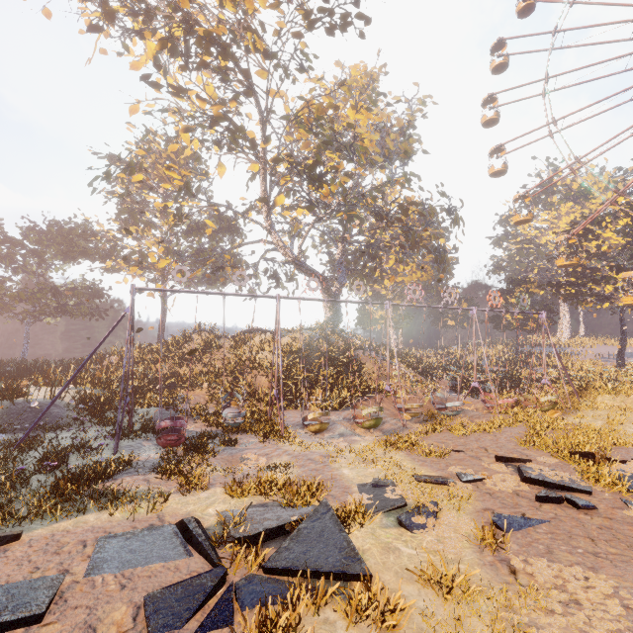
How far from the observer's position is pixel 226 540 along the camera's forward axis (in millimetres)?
6125

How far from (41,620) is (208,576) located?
7.36ft

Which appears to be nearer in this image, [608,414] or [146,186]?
[608,414]

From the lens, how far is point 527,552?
6133mm

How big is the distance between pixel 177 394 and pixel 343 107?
2798cm

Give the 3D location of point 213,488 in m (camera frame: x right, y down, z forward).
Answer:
(-2.82, 4.68, 8.62)

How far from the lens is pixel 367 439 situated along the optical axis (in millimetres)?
13312

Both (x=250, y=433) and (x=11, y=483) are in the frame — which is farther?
(x=250, y=433)

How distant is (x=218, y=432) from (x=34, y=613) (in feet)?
33.0

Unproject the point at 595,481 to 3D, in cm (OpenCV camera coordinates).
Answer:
(827, 487, 937)

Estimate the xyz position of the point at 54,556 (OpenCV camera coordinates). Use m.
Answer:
(-4.84, 4.43, 5.85)

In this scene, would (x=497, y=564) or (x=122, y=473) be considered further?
(x=122, y=473)

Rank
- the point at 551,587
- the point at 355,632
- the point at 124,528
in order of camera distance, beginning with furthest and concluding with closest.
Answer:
1. the point at 124,528
2. the point at 551,587
3. the point at 355,632

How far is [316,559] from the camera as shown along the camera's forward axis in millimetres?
5488

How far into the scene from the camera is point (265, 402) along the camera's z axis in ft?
61.0

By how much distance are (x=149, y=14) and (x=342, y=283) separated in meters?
23.8

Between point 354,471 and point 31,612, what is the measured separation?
297 inches

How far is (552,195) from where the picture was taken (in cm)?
6438

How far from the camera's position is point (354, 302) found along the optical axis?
16250 millimetres

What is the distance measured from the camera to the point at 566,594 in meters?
4.92

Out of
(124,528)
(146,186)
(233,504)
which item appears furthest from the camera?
(146,186)

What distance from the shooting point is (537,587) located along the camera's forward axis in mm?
5152

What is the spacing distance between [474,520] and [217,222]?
1851 inches
